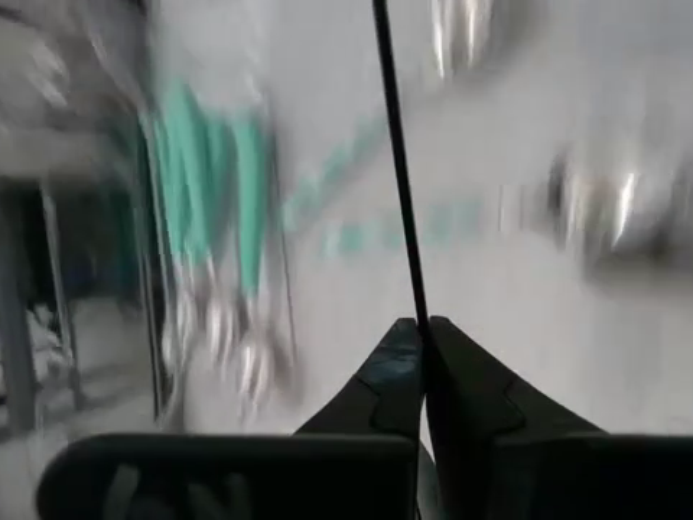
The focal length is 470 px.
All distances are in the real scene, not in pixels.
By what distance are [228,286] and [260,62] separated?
0.489ft

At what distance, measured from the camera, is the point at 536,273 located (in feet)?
0.621

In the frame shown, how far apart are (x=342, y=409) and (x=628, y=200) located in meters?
0.130

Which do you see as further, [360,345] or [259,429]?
[259,429]

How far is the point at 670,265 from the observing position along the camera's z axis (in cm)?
15.6

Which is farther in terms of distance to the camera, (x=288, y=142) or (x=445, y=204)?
(x=288, y=142)

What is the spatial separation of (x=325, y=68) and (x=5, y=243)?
231.6 centimetres

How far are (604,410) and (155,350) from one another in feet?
1.152

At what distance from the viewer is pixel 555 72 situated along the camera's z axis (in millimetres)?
177

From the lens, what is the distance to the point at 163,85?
377 mm

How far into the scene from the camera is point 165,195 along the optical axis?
1.165ft

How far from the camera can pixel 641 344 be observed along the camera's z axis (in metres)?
0.165

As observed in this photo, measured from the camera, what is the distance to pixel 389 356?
83 millimetres

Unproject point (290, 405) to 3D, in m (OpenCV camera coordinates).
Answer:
(-0.036, 0.095, 0.308)

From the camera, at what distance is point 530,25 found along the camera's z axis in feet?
0.596

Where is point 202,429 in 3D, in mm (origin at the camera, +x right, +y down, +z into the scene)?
(-117, 139, 386)

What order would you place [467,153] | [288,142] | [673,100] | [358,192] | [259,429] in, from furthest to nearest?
[259,429] > [288,142] > [358,192] > [467,153] > [673,100]
